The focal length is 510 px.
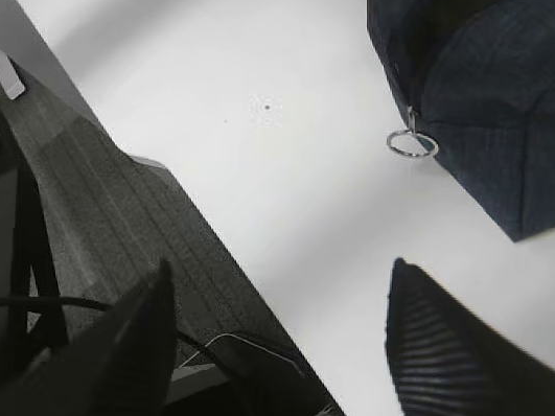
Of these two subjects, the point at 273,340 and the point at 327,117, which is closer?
the point at 327,117

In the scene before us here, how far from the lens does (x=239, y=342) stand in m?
1.159

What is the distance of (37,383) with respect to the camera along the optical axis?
0.075 meters

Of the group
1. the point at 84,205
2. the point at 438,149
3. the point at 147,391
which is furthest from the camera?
the point at 84,205

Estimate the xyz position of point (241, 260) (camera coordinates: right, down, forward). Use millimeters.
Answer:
(-26, 39, 384)

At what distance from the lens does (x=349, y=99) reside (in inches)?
15.93

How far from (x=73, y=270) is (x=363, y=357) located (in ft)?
4.135

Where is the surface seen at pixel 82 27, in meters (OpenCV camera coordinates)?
(-0.211, -0.195, 0.556)

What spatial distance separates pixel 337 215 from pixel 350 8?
19.2cm

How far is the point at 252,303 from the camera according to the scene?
47.75 inches

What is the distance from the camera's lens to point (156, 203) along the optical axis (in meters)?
1.418

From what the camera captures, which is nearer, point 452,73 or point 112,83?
point 452,73

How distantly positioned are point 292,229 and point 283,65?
153 mm

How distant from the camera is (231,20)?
48.5cm

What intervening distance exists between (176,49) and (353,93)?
19.2 cm

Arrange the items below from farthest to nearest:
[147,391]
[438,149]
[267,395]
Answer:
[267,395] → [438,149] → [147,391]

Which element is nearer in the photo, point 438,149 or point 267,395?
point 438,149

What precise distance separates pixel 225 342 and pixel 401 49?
1.025 m

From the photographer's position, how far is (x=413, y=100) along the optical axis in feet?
0.840

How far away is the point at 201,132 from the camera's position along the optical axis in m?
0.444

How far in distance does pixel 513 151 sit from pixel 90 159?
4.847ft

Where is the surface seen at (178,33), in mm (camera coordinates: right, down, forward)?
(-98, -171, 503)

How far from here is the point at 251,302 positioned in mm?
1214
